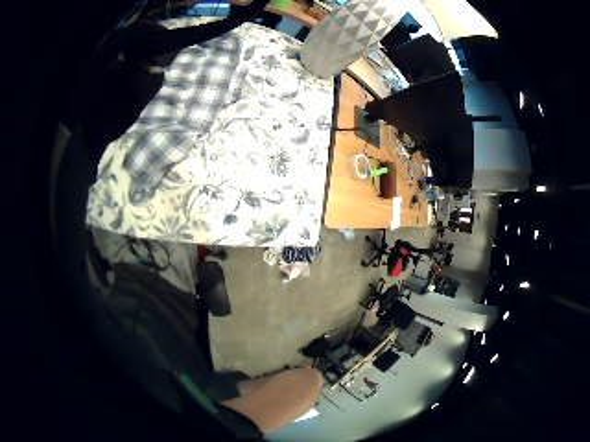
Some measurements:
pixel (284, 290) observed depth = 151 centimeters.
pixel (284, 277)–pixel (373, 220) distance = 124 centimeters.
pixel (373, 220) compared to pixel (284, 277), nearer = Pixel (373, 220).
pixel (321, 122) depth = 42 centimeters.
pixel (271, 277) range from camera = 143 centimeters.
